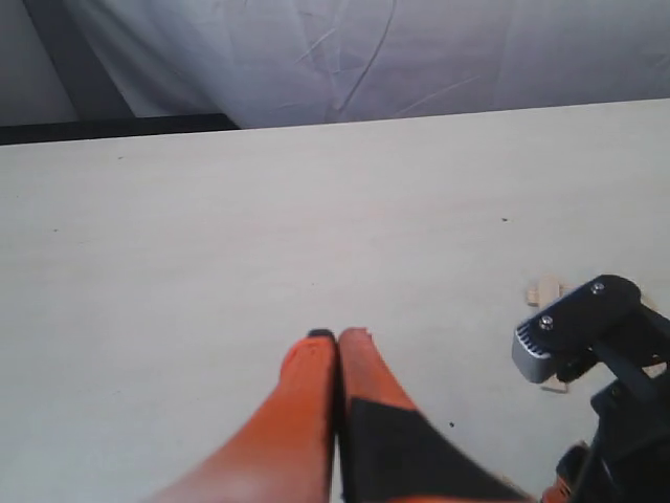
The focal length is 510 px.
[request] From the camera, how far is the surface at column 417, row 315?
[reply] around 49 centimeters
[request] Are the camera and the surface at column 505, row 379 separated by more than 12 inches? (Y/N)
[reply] Y
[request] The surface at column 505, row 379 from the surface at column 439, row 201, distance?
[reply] around 22 centimeters
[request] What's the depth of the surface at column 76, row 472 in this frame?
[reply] around 40 centimeters
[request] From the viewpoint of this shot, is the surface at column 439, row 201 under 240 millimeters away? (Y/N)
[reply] N
